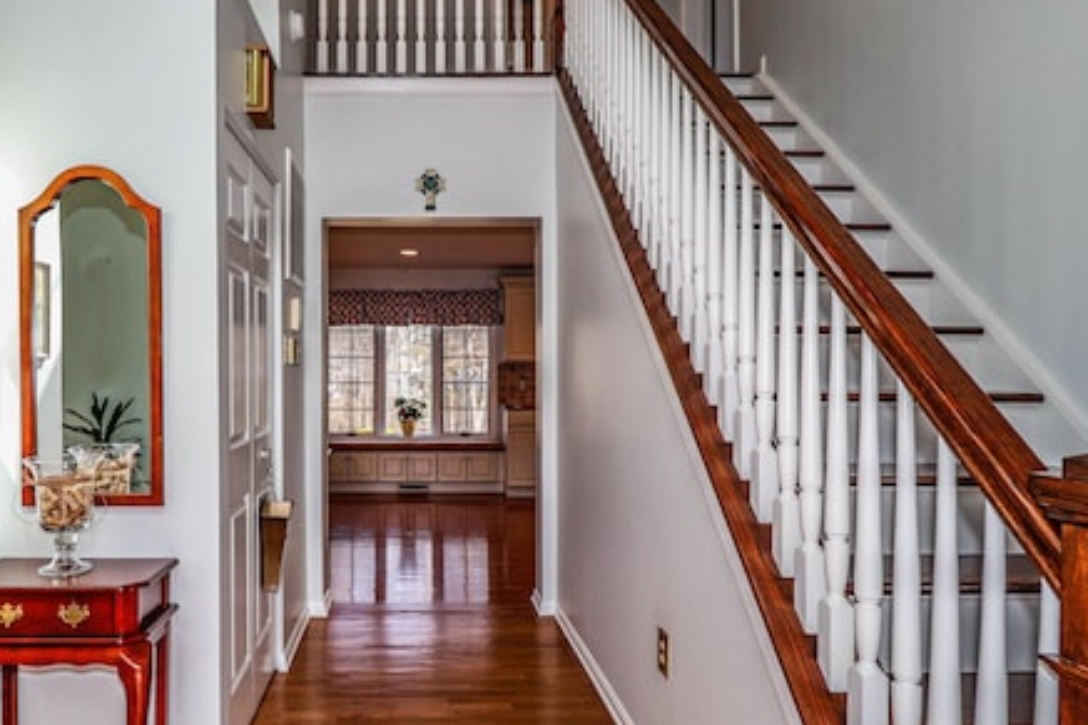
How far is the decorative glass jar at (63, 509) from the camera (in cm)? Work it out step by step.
Endpoints: (59, 456), (67, 579)
Real size ≈ 33.0 cm
Size in the image = √((67 − 59)² + (579 − 456)²) = 123 px
Focal length ≈ 990 px
Depth = focal length × real size / size in the image = 990 × 33.0 / 123 = 265.6 cm
